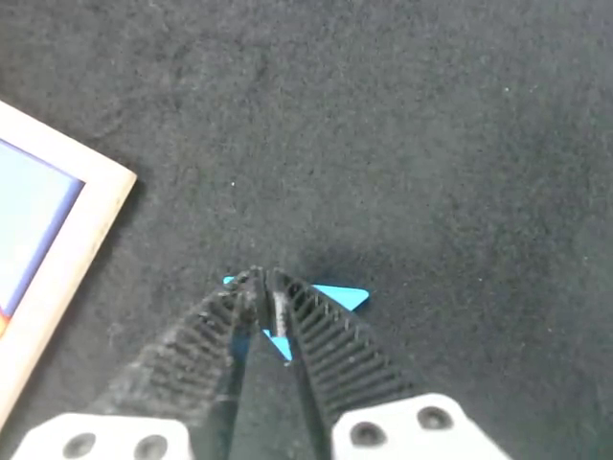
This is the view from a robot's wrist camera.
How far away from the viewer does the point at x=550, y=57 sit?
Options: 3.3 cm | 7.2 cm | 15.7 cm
15.7 cm

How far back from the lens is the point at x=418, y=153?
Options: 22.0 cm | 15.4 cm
15.4 cm

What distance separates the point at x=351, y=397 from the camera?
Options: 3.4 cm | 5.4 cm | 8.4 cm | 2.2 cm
8.4 cm

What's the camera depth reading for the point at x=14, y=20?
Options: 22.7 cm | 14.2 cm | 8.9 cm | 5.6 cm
14.2 cm

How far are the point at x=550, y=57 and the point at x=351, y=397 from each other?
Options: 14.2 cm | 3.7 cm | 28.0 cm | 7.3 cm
14.2 cm

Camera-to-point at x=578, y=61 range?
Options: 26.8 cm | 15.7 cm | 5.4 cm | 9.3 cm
15.7 cm

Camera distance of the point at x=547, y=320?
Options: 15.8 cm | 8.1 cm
15.8 cm

